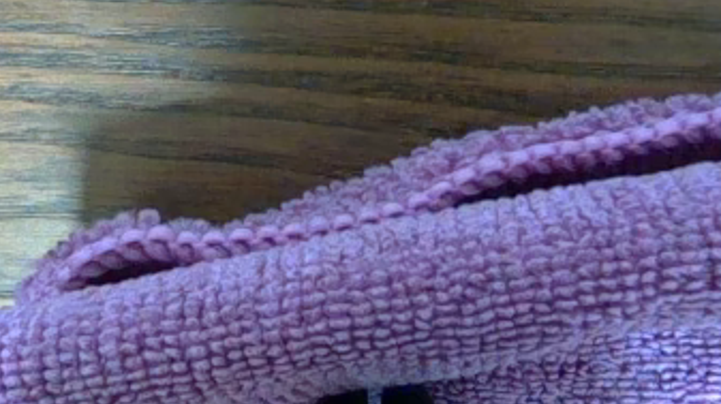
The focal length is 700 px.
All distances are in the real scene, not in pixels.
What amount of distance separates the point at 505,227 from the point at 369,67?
0.03 meters

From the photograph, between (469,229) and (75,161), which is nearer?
(469,229)

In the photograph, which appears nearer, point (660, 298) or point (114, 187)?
point (660, 298)

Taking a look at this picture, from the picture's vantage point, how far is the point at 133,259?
76 millimetres

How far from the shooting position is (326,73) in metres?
0.08

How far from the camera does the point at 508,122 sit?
0.08 metres

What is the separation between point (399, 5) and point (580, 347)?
0.147 feet

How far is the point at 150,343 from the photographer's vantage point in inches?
2.52

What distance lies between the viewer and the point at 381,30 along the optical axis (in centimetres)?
8.1

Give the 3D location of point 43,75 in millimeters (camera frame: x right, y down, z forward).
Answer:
(-39, -16, 86)

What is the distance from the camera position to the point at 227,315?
6.4 centimetres

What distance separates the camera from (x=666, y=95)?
81mm

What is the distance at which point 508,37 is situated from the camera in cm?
8.0

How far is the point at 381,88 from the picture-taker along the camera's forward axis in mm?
83

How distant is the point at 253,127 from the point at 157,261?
2.1 cm

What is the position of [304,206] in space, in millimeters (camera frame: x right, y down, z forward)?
(-7, 0, 85)

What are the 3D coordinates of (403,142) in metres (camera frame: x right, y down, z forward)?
(0.005, -0.007, 0.085)

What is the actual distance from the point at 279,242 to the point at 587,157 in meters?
0.03

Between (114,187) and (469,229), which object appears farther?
(114,187)

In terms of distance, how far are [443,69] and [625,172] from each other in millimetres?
24
